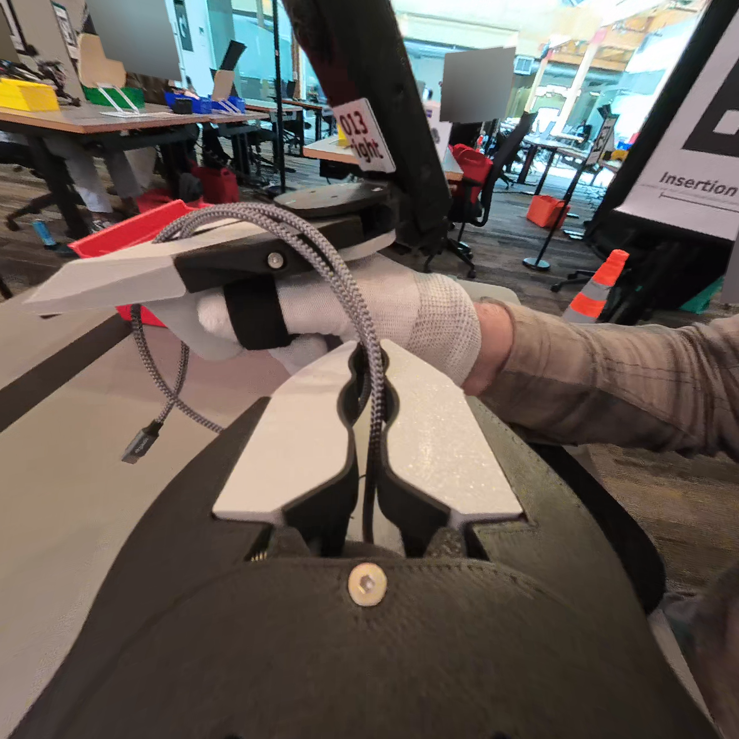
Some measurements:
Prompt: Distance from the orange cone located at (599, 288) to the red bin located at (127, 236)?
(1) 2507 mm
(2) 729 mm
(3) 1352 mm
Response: 3

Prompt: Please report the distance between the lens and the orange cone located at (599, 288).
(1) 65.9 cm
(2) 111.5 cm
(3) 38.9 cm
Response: 2

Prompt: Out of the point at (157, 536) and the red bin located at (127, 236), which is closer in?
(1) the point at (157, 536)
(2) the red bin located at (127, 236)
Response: 1

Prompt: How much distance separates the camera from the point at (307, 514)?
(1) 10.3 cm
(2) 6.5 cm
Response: 2

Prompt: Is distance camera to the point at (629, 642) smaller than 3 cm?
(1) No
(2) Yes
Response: 1

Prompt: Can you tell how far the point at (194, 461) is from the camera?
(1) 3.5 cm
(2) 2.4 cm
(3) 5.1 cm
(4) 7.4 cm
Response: 4

